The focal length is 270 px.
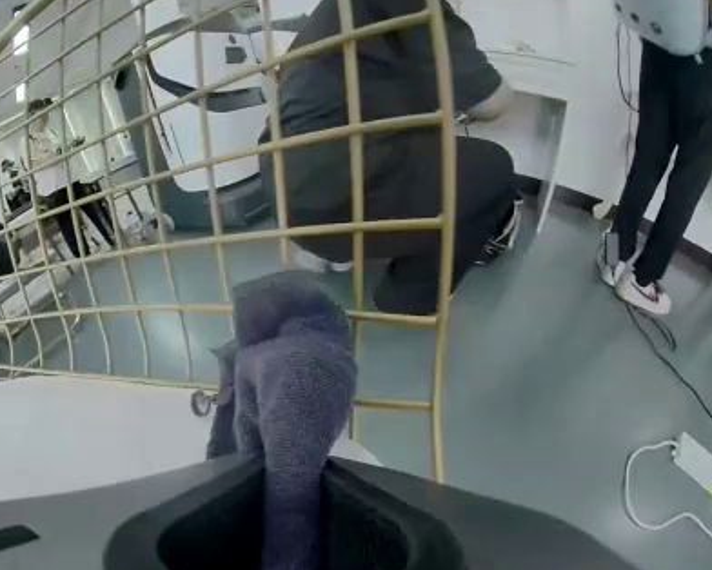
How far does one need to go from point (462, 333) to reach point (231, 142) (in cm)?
123.3

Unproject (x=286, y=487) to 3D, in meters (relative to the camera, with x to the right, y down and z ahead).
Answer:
(-0.022, 0.073, 0.081)

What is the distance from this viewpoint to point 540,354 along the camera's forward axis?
0.745m

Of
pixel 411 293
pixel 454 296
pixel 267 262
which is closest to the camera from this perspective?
pixel 411 293

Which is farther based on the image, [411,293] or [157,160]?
[157,160]

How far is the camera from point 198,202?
4.056 feet

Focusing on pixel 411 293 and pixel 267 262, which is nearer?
pixel 411 293

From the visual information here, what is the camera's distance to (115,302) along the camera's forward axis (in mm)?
945

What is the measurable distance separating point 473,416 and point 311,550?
2.119ft

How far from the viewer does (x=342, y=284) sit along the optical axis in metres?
0.991

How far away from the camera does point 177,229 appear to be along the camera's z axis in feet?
4.630

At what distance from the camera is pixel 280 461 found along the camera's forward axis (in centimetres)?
8.3

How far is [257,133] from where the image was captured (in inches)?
50.43

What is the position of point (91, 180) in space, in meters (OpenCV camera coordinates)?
(-1.660, -0.766, 1.259)

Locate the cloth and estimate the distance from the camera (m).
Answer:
[287,412], 0.091 m

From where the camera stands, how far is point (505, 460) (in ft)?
1.734

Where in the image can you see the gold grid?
(311, 137)

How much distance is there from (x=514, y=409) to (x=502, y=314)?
1.045 ft

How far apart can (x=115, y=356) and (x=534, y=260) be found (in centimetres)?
164.5
